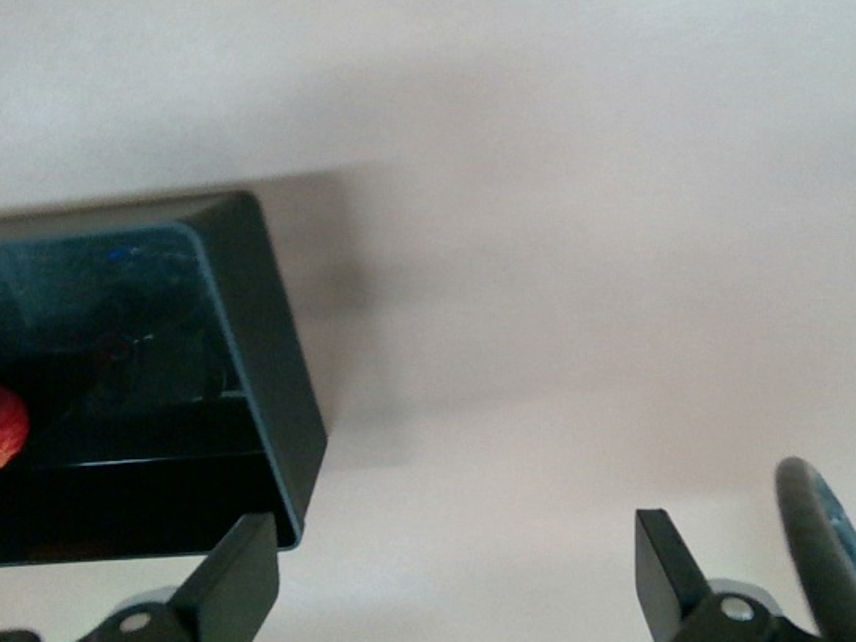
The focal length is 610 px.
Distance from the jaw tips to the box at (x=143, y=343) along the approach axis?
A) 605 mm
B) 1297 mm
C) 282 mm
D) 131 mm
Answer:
C)
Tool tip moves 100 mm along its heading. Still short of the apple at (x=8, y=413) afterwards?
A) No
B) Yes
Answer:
B)
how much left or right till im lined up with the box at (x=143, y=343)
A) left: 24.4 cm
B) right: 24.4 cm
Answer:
A)
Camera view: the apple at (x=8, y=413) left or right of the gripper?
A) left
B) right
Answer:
A)
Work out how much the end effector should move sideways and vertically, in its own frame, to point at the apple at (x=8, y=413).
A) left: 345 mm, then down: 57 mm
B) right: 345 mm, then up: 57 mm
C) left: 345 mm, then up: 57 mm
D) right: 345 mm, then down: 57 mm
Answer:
A)
